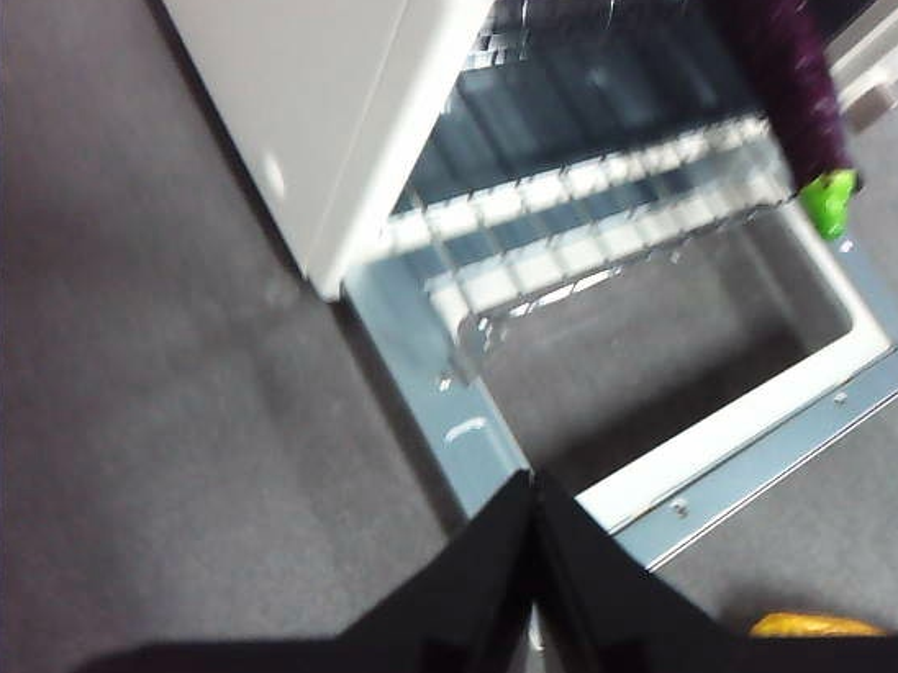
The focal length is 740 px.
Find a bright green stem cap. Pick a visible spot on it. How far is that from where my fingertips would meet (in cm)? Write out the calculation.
Where the fingertips would meet: at (537, 523), depth ≈ 12.3 cm
Bright green stem cap: at (823, 197), depth ≈ 35.0 cm
Ahead = object depth - fingertip depth = 35.0 - 12.3 = 22.7 cm
Right of the fingertips ≈ 13.5 cm
Down from the fingertips ≈ -9.9 cm
Total distance = √(ahead² + right² + down²) = √(22.7² + 13.5² + (-9.9)²) = 28.2 cm
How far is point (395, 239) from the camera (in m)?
0.31
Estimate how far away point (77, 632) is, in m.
0.25
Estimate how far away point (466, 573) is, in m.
0.09
